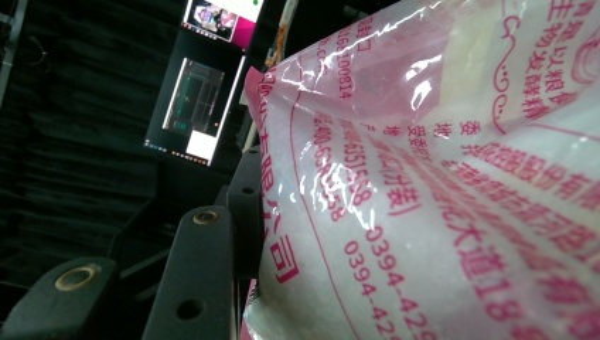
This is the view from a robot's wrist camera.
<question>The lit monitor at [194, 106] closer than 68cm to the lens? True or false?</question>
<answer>False.</answer>
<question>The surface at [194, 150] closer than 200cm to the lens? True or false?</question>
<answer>True.</answer>
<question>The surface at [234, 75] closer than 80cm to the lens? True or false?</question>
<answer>False.</answer>
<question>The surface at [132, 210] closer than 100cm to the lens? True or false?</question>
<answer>False.</answer>
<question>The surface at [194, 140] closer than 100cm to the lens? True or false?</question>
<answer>False.</answer>
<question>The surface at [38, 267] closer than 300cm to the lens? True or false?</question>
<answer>True.</answer>
